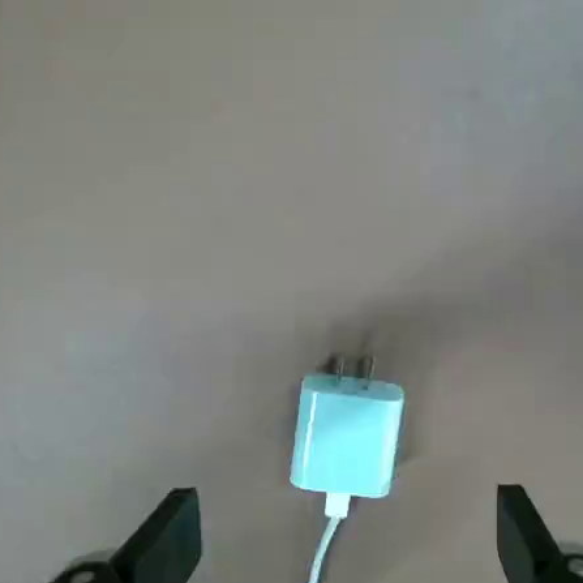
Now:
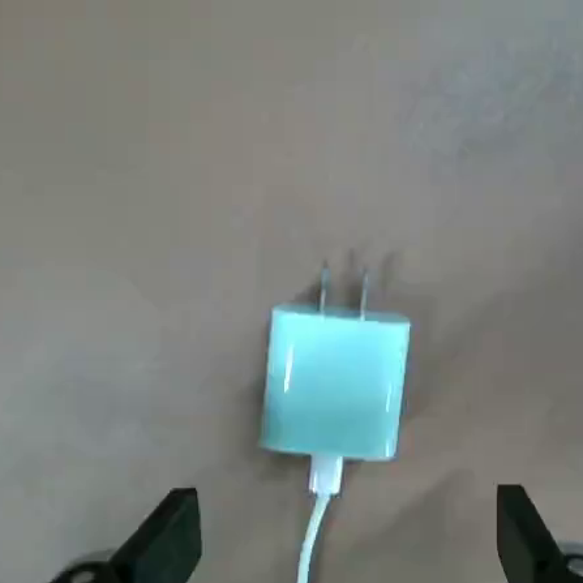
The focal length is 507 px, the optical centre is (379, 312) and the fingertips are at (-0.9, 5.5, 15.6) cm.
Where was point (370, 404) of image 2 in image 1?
[371, 458]
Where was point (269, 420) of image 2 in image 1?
[296, 465]
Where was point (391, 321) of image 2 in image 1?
[389, 399]
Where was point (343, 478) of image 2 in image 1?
[351, 506]
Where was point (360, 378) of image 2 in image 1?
[364, 440]
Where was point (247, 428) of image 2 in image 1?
[279, 447]
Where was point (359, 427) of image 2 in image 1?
[363, 474]
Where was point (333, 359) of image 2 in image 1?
[345, 425]
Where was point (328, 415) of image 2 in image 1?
[340, 465]
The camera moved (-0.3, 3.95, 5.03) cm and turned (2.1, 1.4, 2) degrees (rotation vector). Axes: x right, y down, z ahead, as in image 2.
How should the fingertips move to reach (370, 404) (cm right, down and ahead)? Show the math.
Same point in image 1: (371, 458)
Lens distortion: small
With the camera's turn undone = (371, 458) rotated by (-2.1, -1.4, -2) degrees = (364, 479)
Parallax in y = 479 - 404 = 75 px
Pixels from centre = 479 - 312 = 167 px
Depth = (focal length * move down - pixels from centre * move ahead) / parallax = (507 * 3.95 - 167 * 5.03) / 75 = (2002.65 - 840.01) / 75 = 1162.64 / 75 = 15.5 cm
Right of the camera = (x - centre x) * depth / focal length = (370 - 379) * 15.5 / 507 = -0.3 cm
Down from the camera = (y - centre y) * depth / focal length = (404 - 312) * 15.5 / 507 = 2.8 cm
From the fingertips = (right, down, depth) - fingertips = (-0.3, 2.8, 15.5) - (-0.9, 5.5, 15.6) = (0.6, -2.7, -0.1) cm
Between the fingers? no
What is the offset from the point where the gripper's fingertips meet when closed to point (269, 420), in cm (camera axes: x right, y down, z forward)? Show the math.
Same point in image 1: (296, 465)
Lens distortion: small
With the camera's turn undone = (296, 465) rotated by (-2.1, -1.4, -2) degrees = (288, 489)
Parallax in y = 489 - 420 = 69 px
Pixels from centre = 489 - 312 = 177 px
Depth = (focal length * move down - pixels from centre * move ahead) / parallax = (507 * 3.95 - 177 * 5.03) / 69 = (2002.65 - 890.31) / 69 = 1112.34 / 69 = 16.1 cm
Right of the camera = (x - centre x) * depth / focal length = (269 - 379) * 16.1 / 507 = -3.5 cm
Down from the camera = (y - centre y) * depth / focal length = (420 - 312) * 16.1 / 507 = 3.4 cm
From the fingertips = (right, down, depth) - fingertips = (-3.5, 3.4, 16.1) - (-0.9, 5.5, 15.6) = (-2.6, -2.1, 0.5) cm
Between the fingers? no
